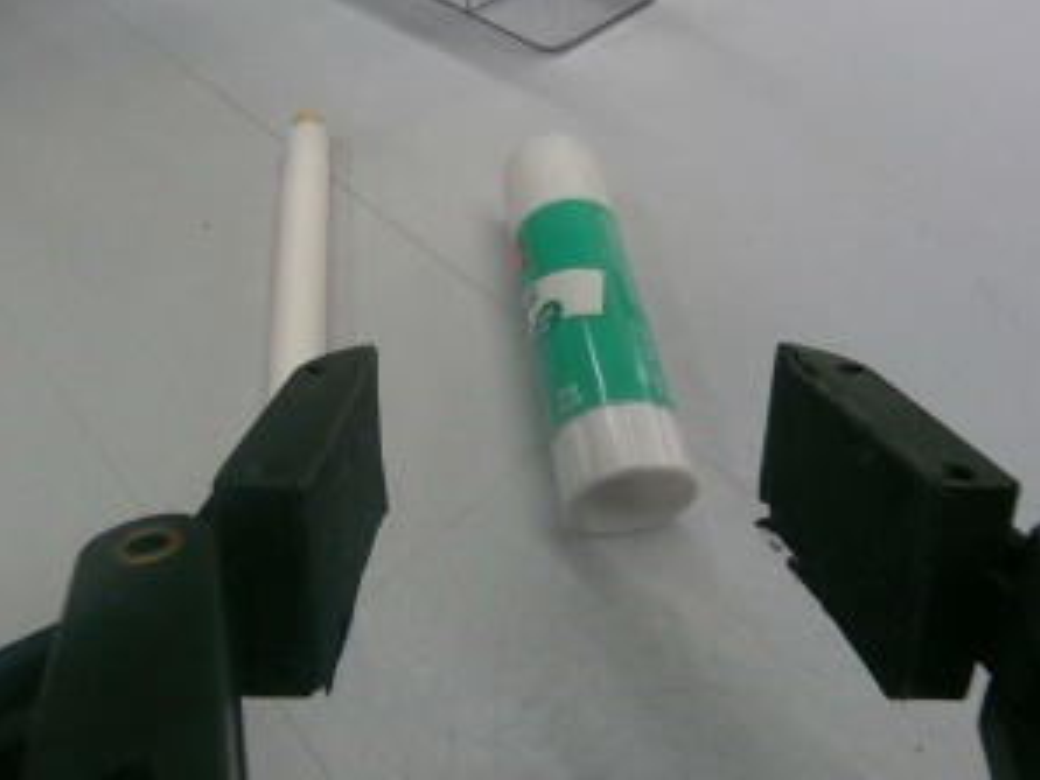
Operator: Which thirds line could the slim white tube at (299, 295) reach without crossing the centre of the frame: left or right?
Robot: Left
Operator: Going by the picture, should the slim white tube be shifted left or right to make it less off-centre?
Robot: Right
